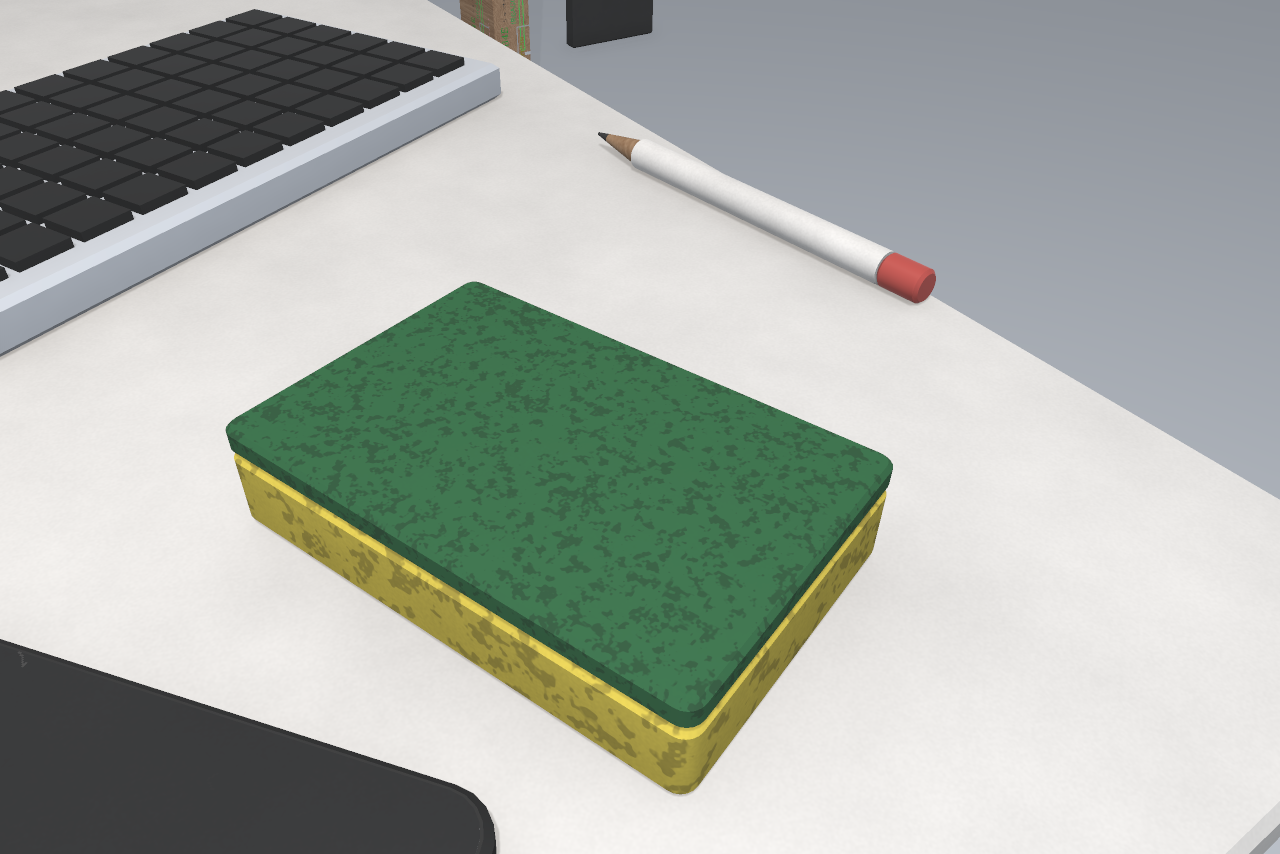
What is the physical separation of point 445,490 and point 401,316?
104mm

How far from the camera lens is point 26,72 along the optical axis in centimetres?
40.4

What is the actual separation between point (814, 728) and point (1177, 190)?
2126mm

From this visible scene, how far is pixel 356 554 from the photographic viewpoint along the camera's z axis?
183 millimetres

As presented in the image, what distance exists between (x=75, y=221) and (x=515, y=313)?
0.14m

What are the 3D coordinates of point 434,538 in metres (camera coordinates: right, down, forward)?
(-0.035, 0.019, 0.169)

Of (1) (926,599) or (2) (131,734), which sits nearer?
(2) (131,734)

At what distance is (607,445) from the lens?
18.9cm

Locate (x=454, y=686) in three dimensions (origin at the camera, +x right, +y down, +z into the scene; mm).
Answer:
(-33, 46, 175)

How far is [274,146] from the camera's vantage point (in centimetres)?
31.4

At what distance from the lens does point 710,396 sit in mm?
202

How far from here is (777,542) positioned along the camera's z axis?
0.557 feet

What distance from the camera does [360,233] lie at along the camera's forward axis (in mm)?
304

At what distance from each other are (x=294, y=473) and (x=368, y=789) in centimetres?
6.0

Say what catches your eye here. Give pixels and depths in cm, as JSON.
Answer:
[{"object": "pen", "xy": [780, 219], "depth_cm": 30.1}]

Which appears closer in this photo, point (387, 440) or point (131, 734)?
point (131, 734)

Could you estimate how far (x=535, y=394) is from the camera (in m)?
0.20

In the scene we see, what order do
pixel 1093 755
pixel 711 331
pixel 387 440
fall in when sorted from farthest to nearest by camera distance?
pixel 711 331
pixel 387 440
pixel 1093 755
